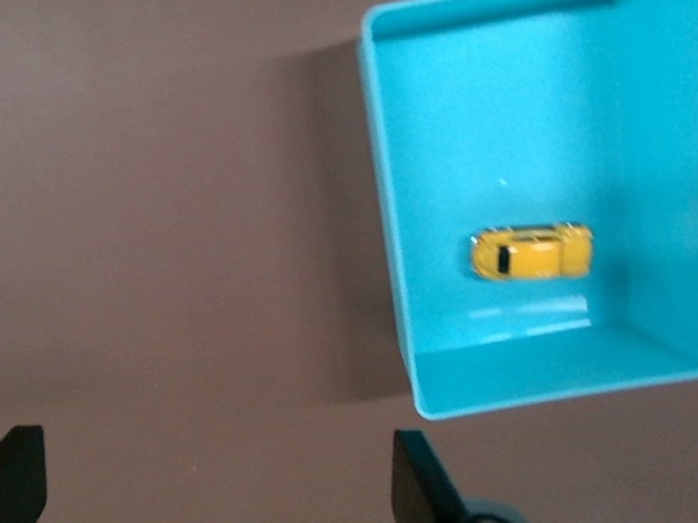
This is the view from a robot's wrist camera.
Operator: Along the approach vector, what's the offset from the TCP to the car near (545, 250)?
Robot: about 14.0 in
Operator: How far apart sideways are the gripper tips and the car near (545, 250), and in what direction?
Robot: right: 10.3 in
